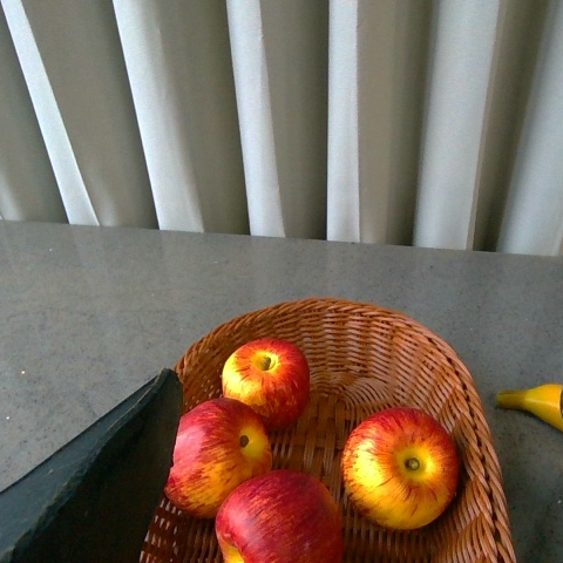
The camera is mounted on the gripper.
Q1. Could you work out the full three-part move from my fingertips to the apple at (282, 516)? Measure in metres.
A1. 0.030 left, 0.146 down and 0.067 forward

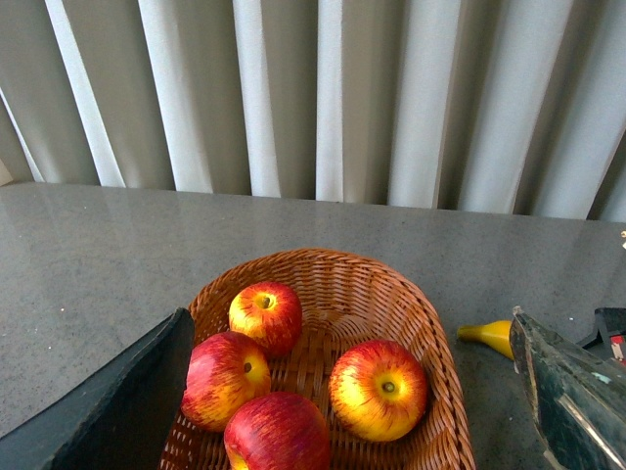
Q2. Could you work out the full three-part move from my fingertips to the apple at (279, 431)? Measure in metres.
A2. 0.028 left, 0.145 down and 0.067 forward

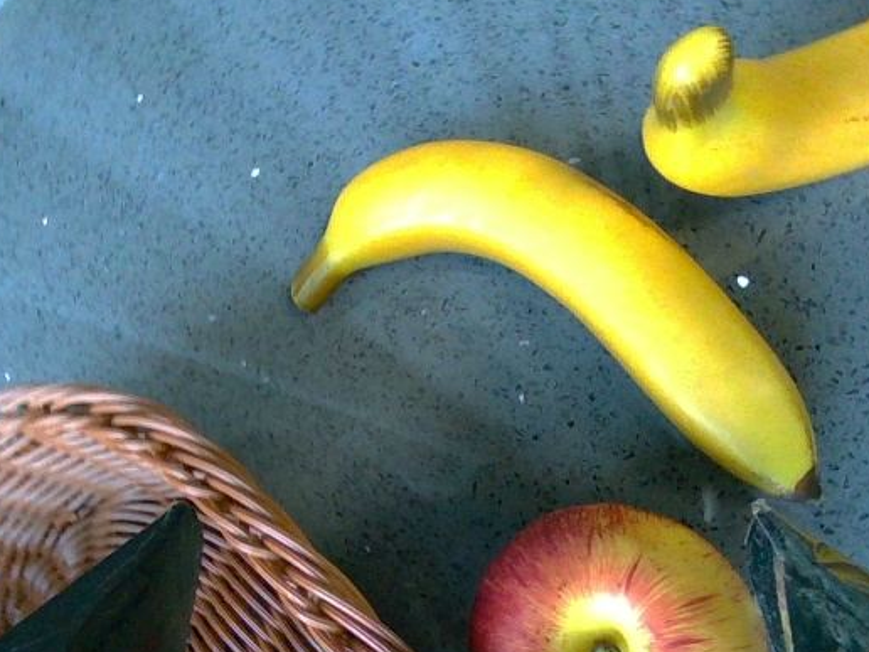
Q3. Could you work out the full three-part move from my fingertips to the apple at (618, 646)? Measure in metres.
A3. 0.041 right, 0.062 down and 0.029 forward

